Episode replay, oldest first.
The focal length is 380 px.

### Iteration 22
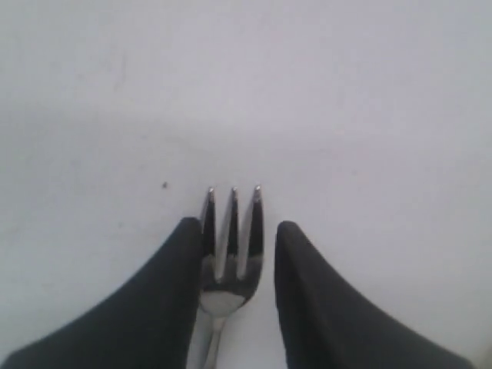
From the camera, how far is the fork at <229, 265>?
approx. 5.3 inches
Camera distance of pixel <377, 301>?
approx. 7.4 inches
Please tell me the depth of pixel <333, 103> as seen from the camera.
approx. 5.2 inches

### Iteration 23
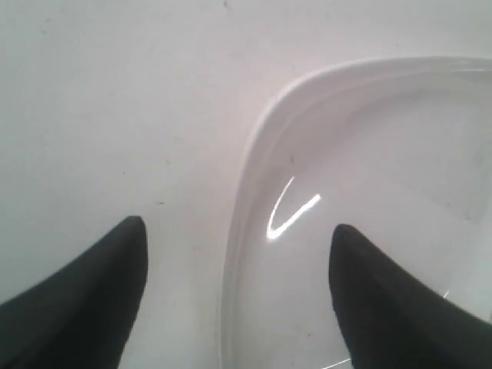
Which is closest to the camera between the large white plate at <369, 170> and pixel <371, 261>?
pixel <371, 261>
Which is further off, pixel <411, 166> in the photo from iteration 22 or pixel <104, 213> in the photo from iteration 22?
pixel <411, 166> in the photo from iteration 22
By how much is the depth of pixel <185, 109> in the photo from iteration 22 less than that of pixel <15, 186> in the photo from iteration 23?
1.3 inches
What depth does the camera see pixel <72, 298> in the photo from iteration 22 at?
approx. 5.3 inches
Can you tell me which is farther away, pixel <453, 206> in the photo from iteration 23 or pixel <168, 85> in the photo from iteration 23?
pixel <453, 206> in the photo from iteration 23
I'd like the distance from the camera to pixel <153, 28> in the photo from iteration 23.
approx. 6.1 inches
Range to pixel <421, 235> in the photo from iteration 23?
approx. 10.2 inches
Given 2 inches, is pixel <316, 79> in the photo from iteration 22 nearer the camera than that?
no
